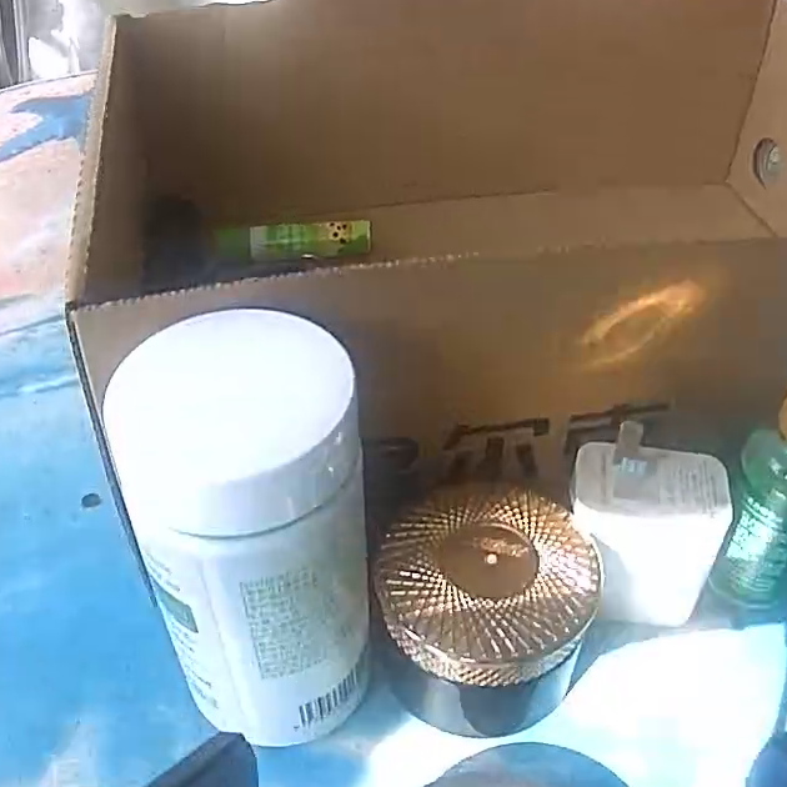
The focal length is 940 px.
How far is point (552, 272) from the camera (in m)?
0.216
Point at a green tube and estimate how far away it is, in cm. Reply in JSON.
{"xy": [291, 237], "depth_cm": 37.7}
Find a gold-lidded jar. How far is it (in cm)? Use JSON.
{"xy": [485, 596], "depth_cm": 23.0}
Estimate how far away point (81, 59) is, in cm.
114.5
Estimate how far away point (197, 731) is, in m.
0.247
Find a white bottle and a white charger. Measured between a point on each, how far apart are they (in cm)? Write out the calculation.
White bottle: at (247, 529), depth ≈ 17.6 cm
White charger: at (653, 507), depth ≈ 25.1 cm
Difference across the image ≈ 9.0 cm
Depth difference = 25.1 - 17.6 = 7.5 cm
Straight-line distance = √(difference across the image² + depth difference²) = √(9.0² + 7.5²) = 11.7 cm
